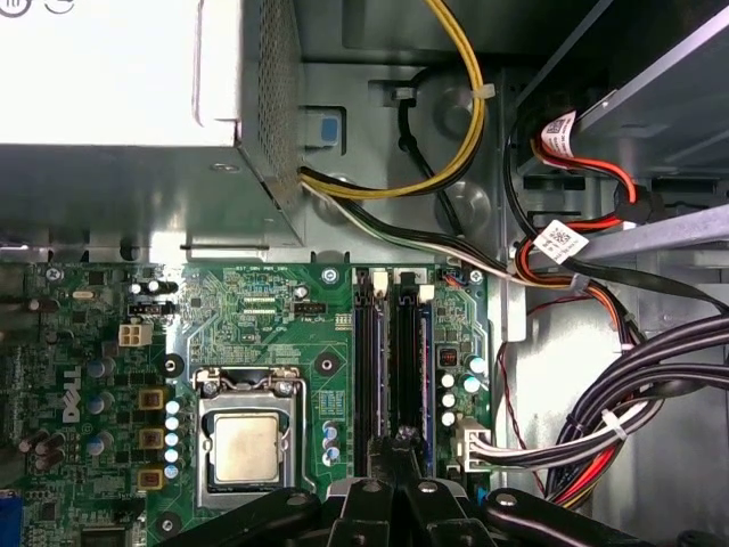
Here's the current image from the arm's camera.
depth reading for point [613, 48] - 0.153 meters
depth at point [566, 525] - 0.089 meters
point [260, 70] camera range - 0.103 meters
direct distance point [362, 64]–point [613, 48] - 0.128 meters
closest to lens, point [365, 500] or point [142, 272] - point [365, 500]
point [362, 64] camera distance - 0.241 meters
